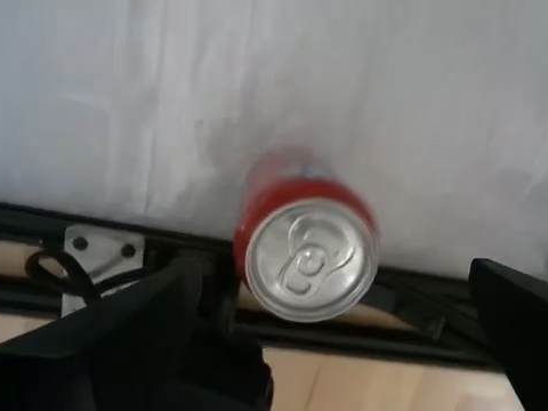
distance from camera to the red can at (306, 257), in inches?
6.2 inches

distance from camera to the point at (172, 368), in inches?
3.6 inches

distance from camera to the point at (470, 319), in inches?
10.2 inches

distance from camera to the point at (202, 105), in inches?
9.8 inches

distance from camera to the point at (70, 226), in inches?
9.9 inches

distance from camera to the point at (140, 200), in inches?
10.5 inches

